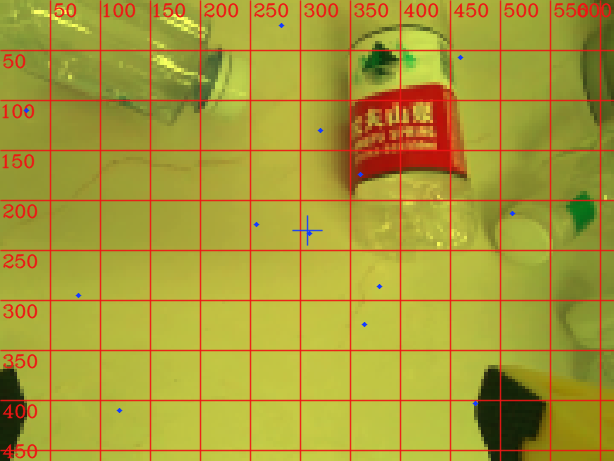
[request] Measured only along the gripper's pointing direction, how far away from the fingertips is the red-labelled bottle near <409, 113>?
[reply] Roughly 18.3 cm.
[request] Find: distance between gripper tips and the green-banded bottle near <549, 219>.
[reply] Roughly 28.7 cm.
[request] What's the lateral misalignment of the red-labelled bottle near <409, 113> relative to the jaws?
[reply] Right by 9.0 cm.
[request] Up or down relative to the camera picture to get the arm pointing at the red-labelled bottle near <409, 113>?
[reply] Up.
